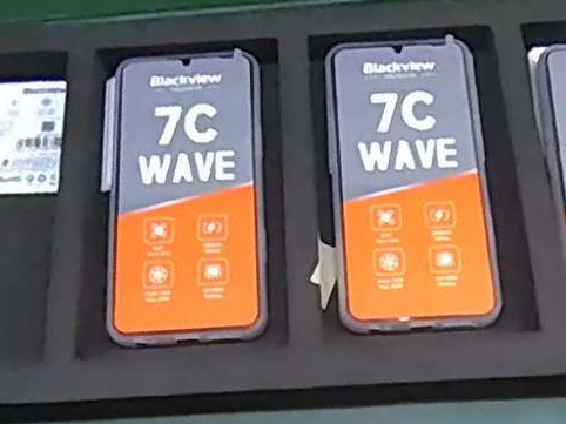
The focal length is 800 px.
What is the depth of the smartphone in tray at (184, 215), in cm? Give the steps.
Edges: (180, 56), (187, 341)
True size ≈ 14.8 cm
Apparent size = √((187 − 180)² + (341 − 56)²) = 285 px
Distance from the camera = focal length × true size ÷ apparent size = 800 × 14.8 ÷ 285 = 41.5 cm
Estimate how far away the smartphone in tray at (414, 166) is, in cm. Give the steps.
Edges: (402, 43), (421, 327)
True size ≈ 14.7 cm
Apparent size = √((421 − 402)² + (327 − 43)²) = 285 px
Distance from the camera = focal length × true size ÷ apparent size = 800 × 14.7 ÷ 285 = 41.3 cm
